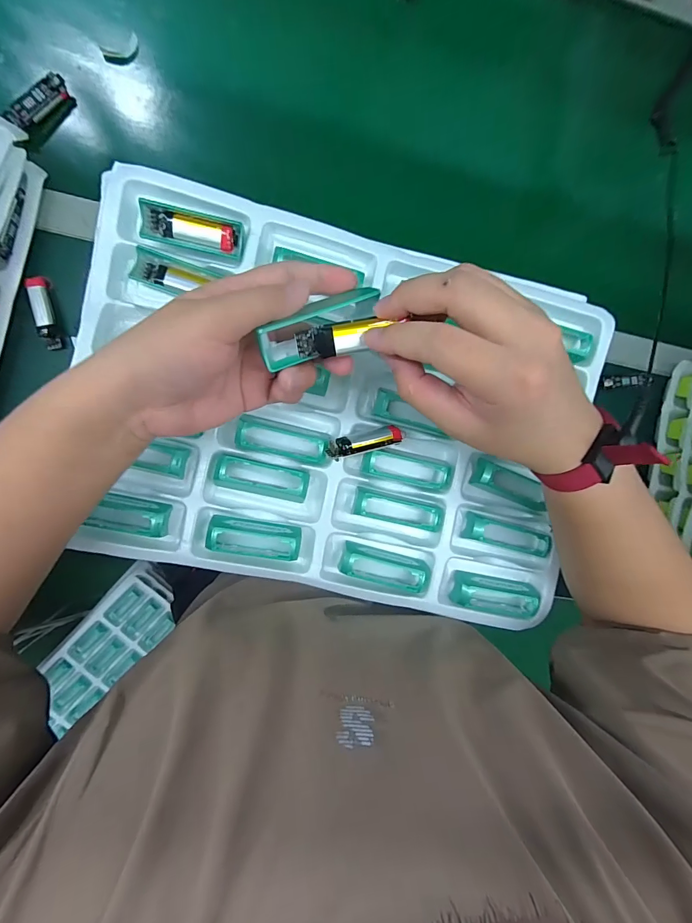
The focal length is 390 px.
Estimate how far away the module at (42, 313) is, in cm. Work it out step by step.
Opposite edges: (34, 276), (53, 350)
Actual span ≈ 7.6 cm
Span in pixels = √((53 - 34)² + (350 - 276)²) = 76 px
Depth = focal length × actual span / span in pixels = 390 × 7.6 / 76 = 39.0 cm
